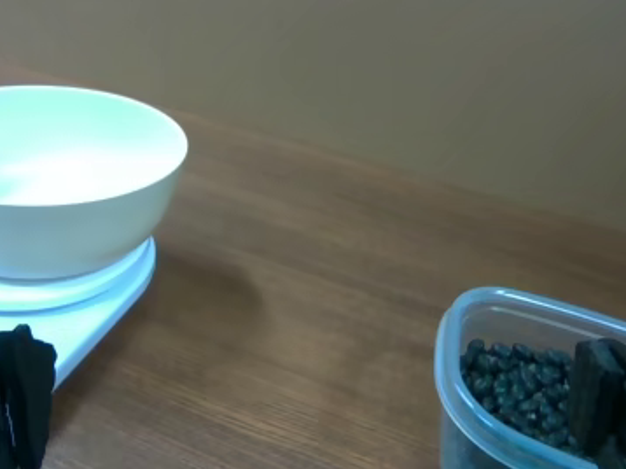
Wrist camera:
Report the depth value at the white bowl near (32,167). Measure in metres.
0.404 m.
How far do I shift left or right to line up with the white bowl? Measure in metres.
0.202 m left.
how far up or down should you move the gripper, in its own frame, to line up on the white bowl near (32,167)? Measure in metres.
0.103 m down.
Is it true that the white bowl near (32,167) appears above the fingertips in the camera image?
Yes.
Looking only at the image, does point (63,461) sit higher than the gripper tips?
No.
